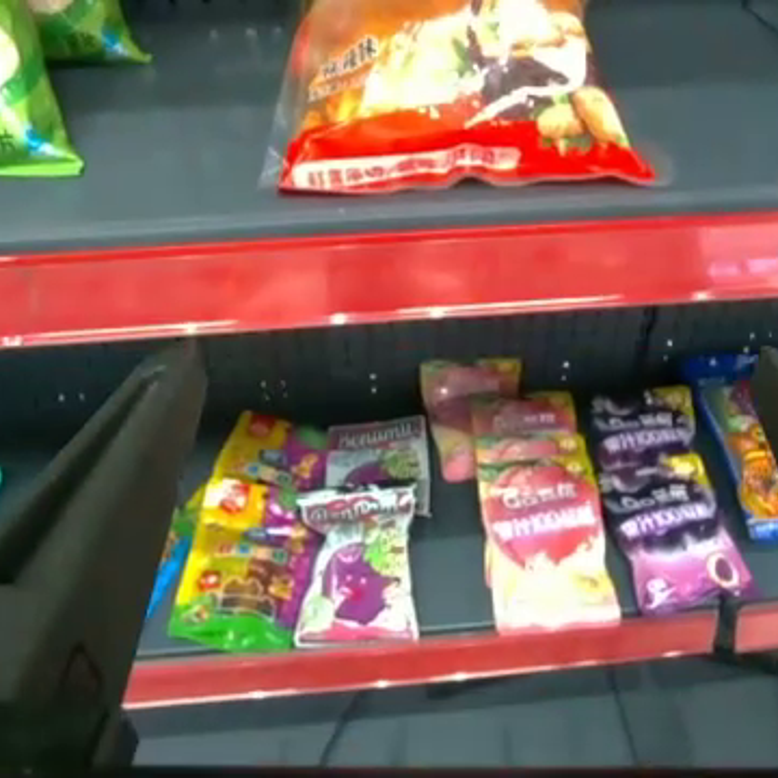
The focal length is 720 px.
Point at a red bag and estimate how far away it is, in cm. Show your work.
Pixel: (463, 87)
Opposite edges: (290, 97), (610, 97)
Size in the image = 610 - 290 = 320 px
Actual size ~ 15.2 cm
Distance from the camera = focal length * actual size / size in the image = 720 * 15.2 / 320 = 34.2 cm
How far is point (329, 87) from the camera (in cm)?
33.6
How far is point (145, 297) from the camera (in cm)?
31.3
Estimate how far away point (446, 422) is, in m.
0.774
